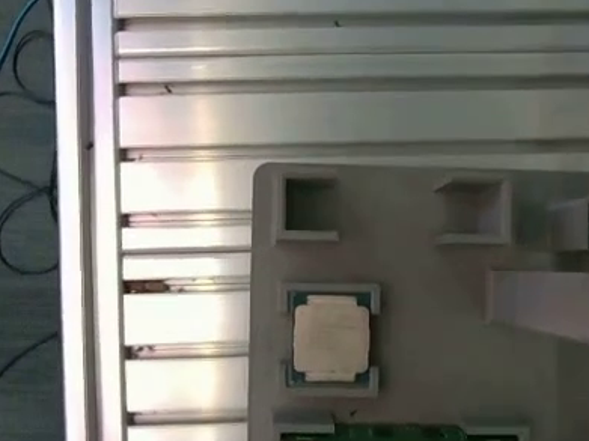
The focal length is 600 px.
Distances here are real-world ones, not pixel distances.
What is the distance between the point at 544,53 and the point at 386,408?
0.780ft

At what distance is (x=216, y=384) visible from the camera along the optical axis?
0.35 m

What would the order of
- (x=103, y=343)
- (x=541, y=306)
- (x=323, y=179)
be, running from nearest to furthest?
(x=541, y=306) < (x=323, y=179) < (x=103, y=343)

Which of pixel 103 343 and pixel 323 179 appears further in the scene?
pixel 103 343

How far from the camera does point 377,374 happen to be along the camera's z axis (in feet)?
1.11

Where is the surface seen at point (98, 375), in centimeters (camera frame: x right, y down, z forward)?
(-11.8, 9.4, 35.4)

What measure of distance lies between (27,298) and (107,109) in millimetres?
931

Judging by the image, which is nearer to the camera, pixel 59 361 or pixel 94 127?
pixel 94 127

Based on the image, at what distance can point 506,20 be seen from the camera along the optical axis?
37.3 cm

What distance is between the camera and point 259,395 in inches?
13.63

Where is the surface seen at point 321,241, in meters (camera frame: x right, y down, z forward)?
(0.015, 0.012, 0.322)

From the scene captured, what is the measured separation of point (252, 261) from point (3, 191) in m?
0.99

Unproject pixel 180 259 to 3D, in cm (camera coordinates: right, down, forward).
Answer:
(-6.9, 2.4, 35.9)

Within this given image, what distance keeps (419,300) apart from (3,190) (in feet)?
3.46

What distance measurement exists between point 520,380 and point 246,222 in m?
0.19

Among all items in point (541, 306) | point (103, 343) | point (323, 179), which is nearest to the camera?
point (541, 306)

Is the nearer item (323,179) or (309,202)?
(323,179)

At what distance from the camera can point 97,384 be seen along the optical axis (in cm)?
35.4

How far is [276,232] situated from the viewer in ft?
1.04

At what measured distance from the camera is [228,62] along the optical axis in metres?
0.37

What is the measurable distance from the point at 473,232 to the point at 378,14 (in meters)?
0.14

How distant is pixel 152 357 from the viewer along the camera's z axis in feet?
1.17

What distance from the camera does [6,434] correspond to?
45.32 inches
